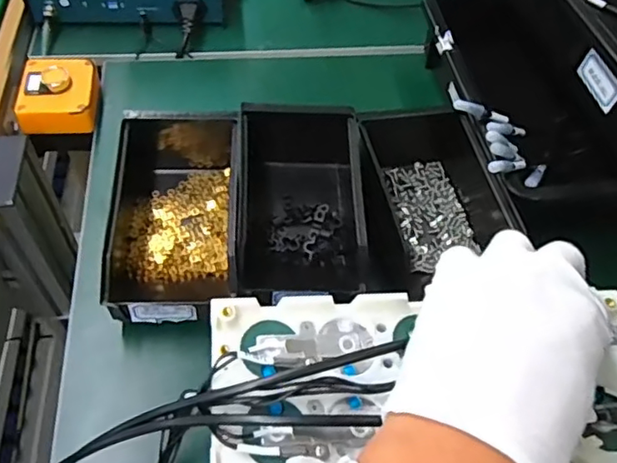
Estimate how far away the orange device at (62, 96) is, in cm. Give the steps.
Opposite edges: (16, 96), (100, 96)
Real span ≈ 8.7 cm
Span in the image = 100 - 16 = 84 px
Focal length ≈ 580 px
Distance = focal length × real span / span in the image = 580 × 8.7 / 84 = 60.1 cm
